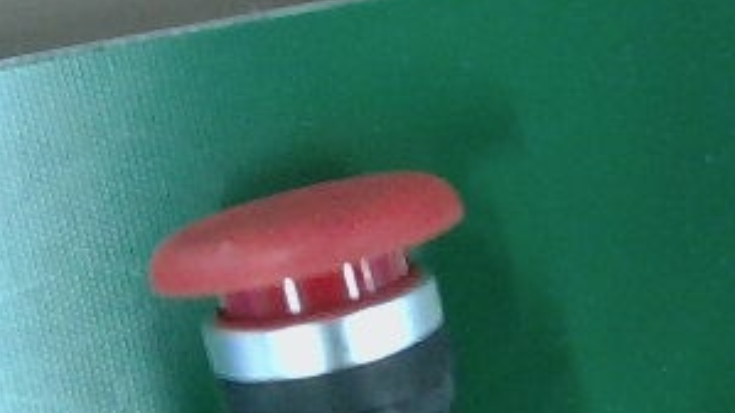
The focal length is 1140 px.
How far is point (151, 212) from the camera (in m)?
0.163
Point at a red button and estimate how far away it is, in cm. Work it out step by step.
Position in the image: (323, 247)
Edge pixels: (154, 282), (455, 222)
Size in pixels = √((455 − 154)² + (282 − 222)²) = 307 px
Physical size ≈ 4.0 cm
Distance = focal length × physical size / size in pixels = 1140 × 4.0 / 307 = 14.9 cm
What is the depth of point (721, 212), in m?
0.159
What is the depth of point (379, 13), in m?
0.157
